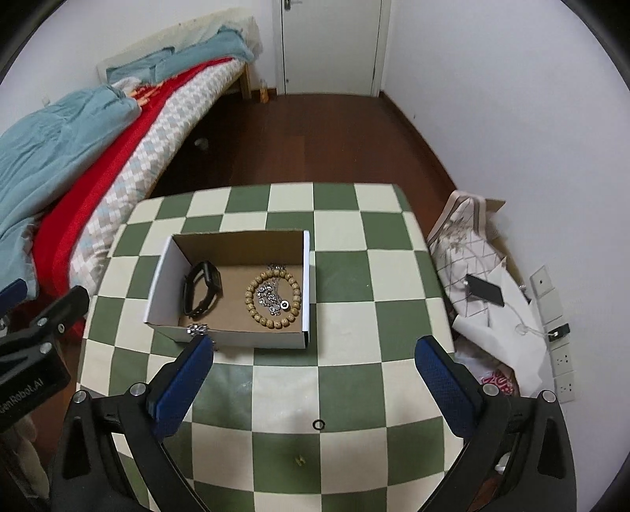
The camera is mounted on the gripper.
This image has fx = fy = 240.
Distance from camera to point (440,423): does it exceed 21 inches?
no

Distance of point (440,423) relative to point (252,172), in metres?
1.227 metres

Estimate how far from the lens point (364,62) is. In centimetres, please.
151.2 centimetres

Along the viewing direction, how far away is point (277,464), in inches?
8.0 inches

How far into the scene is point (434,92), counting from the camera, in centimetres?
98.6 centimetres

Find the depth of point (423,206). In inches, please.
41.2 inches

